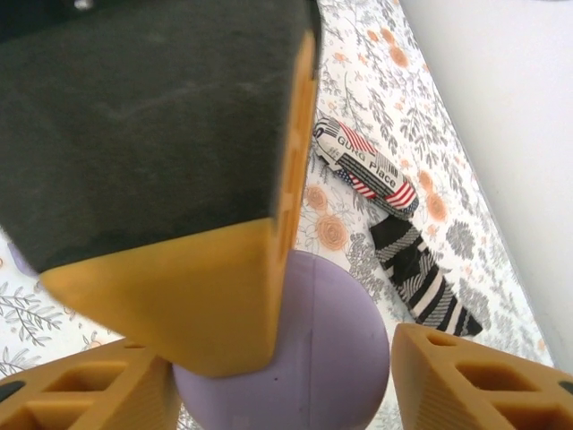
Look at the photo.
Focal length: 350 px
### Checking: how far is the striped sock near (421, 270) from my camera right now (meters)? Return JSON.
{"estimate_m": 0.422}

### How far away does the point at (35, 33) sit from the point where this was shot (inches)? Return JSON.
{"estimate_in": 1.8}

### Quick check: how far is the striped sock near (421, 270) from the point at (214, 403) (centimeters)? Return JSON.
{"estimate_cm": 38.9}

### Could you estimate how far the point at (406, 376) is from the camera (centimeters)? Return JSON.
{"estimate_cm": 8.3}

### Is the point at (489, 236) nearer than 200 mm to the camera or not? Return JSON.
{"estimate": false}

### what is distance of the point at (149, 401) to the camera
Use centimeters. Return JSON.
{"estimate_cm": 7.1}

